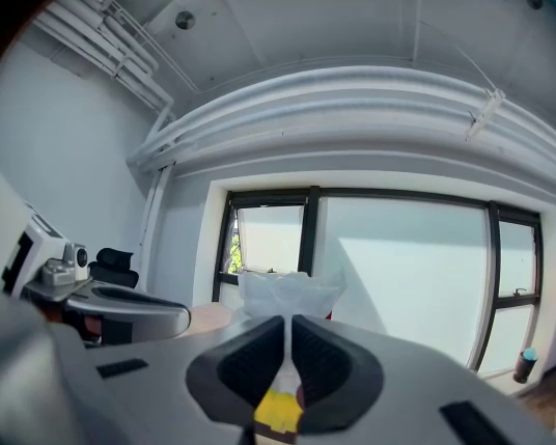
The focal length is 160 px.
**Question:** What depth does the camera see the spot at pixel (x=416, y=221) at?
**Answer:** approx. 38.9 inches

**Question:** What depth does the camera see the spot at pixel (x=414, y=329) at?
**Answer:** approx. 31.5 inches

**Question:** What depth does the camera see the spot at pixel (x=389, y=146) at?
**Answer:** approx. 35.3 inches

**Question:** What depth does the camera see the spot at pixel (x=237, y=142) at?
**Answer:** approx. 47.8 inches

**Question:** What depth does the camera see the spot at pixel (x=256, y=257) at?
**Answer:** approx. 63.5 inches

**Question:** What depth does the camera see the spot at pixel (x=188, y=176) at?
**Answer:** approx. 65.8 inches

